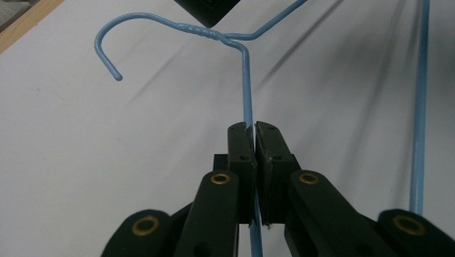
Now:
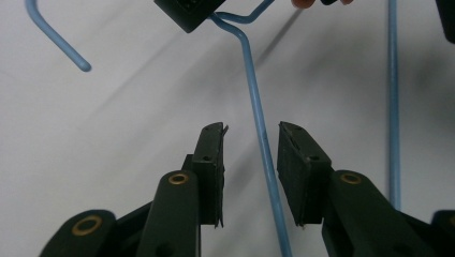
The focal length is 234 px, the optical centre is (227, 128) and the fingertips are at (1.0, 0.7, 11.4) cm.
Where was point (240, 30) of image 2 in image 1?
[244, 45]
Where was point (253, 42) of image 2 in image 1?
[256, 54]
